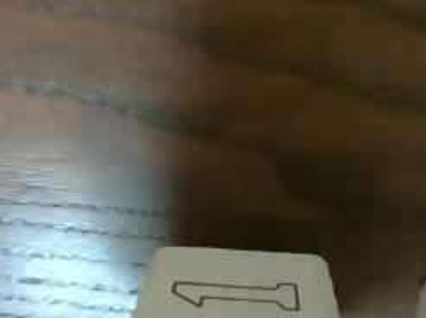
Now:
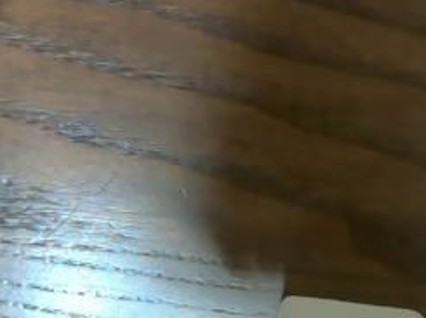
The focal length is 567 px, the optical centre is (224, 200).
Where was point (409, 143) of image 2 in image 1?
[337, 69]
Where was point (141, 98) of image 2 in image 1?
[35, 27]
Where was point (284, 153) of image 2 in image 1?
[199, 86]
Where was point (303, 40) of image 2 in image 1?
out of view
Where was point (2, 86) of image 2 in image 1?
out of view
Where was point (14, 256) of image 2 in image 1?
out of view
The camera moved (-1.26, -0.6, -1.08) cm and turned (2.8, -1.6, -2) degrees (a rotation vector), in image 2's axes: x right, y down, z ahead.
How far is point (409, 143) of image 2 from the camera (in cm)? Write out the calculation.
Match in image 1: (337, 69)
Lens distortion: small
Corrected for the turn = (337, 69) rotated by (-2.8, 1.6, 2) degrees = (356, 101)
Parallax in x = 356 - 409 = -53 px
Pixels from centre = 356 - 224 = 132 px
Depth = (focal length * move right - pixels from centre * move ahead) / parallax = (567 * (-1.26) - 132 * (-1.08)) / (-53) = (-714.42 - (-142.56)) / (-53) = -571.86 / (-53) = 10.8 cm
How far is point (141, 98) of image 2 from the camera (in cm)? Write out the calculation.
Match in image 1: (35, 27)
Lens distortion: small
Corrected for the turn = (35, 27) rotated by (-2.8, 1.6, 2) degrees = (60, 52)
Parallax in x = 60 - 141 = -81 px
Pixels from centre = 60 - 224 = -164 px
Depth = (focal length * move right - pixels from centre * move ahead) / parallax = (567 * (-1.26) - (-164) * (-1.08)) / (-81) = (-714.42 - 177.12) / (-81) = -891.54 / (-81) = 11.0 cm
